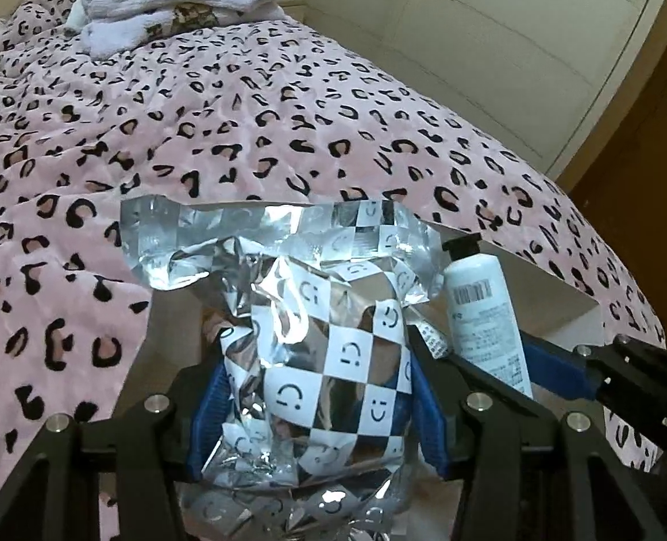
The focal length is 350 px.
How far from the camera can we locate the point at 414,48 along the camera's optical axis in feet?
3.48

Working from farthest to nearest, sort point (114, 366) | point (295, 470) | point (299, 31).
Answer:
1. point (299, 31)
2. point (114, 366)
3. point (295, 470)

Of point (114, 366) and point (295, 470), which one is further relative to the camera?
point (114, 366)

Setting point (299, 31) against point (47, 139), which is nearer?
point (47, 139)

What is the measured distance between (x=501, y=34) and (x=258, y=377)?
1.16 metres

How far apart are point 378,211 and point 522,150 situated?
3.667 feet

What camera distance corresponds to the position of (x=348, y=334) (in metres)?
0.08

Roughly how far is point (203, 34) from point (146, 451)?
819mm

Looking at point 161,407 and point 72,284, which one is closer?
point 161,407

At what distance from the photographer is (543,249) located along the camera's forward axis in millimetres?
402

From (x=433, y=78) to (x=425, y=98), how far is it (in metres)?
0.65

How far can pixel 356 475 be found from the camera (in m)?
0.08

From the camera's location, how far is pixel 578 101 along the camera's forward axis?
74.7 centimetres

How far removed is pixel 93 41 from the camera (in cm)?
48.4

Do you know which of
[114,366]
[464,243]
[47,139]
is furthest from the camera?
[47,139]

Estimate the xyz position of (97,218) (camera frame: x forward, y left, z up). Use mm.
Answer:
(305, 244, 50)

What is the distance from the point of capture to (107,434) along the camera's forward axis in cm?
6.1

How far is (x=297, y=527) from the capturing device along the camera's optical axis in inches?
3.07

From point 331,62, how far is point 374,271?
0.62 metres

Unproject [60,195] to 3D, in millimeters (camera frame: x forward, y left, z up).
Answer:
(304, 307, 78)

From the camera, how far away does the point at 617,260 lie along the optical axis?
1.578 feet

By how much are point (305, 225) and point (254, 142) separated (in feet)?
1.16

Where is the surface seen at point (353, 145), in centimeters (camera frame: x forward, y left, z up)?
(43.4, -2.6, 16.0)
